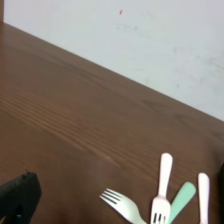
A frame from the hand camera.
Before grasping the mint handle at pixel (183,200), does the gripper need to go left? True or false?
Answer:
false
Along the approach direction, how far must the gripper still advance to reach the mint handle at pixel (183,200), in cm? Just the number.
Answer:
15.7
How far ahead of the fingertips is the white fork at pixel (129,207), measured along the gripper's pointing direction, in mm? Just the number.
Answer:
121
